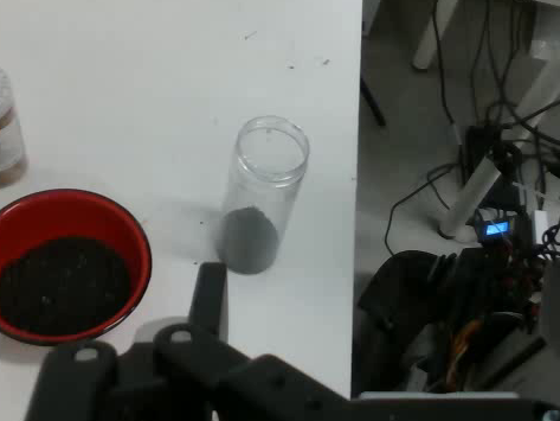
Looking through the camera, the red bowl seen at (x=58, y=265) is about 66.2 centimetres away.
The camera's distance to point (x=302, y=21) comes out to 93.8 centimetres.
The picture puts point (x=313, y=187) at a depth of 79.9 centimetres.
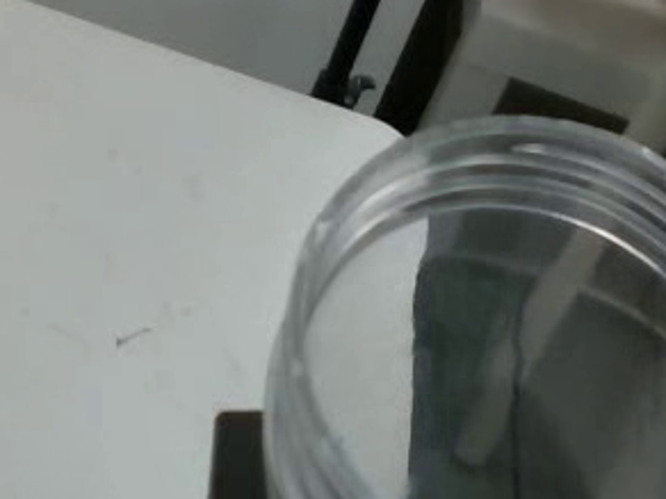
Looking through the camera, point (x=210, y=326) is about 68.7 centimetres away.
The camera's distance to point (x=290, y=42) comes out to 130.8 centimetres.
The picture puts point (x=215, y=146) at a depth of 80.3 centimetres.
